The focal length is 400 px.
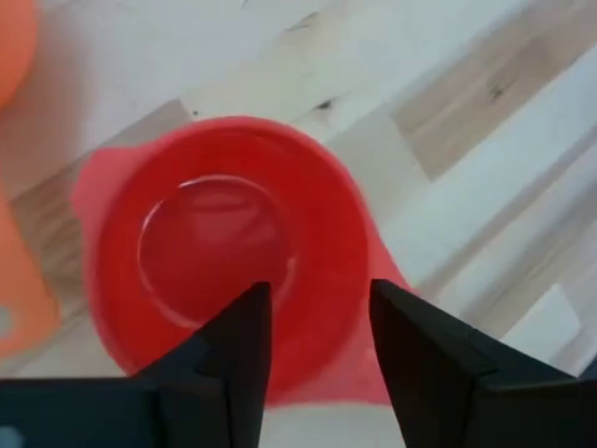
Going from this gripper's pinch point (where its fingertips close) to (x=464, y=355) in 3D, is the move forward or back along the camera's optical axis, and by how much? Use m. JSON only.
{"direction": "back", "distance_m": 0.044}

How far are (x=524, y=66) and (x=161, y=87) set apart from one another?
7.31 inches

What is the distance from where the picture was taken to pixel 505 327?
21.2 centimetres

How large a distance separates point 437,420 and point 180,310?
98mm

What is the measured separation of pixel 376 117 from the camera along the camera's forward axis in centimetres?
18.2

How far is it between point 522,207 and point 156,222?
0.609ft

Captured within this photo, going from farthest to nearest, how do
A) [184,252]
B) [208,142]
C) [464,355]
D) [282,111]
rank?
[282,111] > [184,252] > [208,142] > [464,355]

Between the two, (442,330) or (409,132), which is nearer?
(442,330)

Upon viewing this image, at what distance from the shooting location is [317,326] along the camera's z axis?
13.4cm

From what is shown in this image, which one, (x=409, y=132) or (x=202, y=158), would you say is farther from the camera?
(x=409, y=132)

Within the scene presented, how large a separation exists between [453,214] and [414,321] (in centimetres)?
13.3

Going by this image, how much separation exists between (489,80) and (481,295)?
0.357ft

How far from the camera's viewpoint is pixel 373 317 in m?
0.10

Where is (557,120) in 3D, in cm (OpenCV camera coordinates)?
(14.2, -5.7, 22.5)

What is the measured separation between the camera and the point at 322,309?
5.35 inches

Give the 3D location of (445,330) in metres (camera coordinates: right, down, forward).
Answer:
(0.027, 0.020, 0.075)

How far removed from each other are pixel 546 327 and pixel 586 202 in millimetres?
76

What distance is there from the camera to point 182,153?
119 millimetres

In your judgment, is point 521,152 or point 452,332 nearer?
point 452,332

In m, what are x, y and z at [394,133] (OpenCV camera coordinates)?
(0.044, -0.041, 0.186)

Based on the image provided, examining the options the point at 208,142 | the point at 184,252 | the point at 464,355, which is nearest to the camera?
the point at 464,355

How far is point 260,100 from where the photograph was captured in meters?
0.16

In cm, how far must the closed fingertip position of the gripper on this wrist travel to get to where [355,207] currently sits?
3.2

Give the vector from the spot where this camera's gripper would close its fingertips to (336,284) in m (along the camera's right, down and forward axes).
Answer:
(0.007, 0.000, 0.025)

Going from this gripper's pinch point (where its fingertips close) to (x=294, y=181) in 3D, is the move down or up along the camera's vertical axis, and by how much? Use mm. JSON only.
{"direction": "up", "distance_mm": 34}

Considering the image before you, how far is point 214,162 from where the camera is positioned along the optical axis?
13.1 centimetres

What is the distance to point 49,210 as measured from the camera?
0.13 m
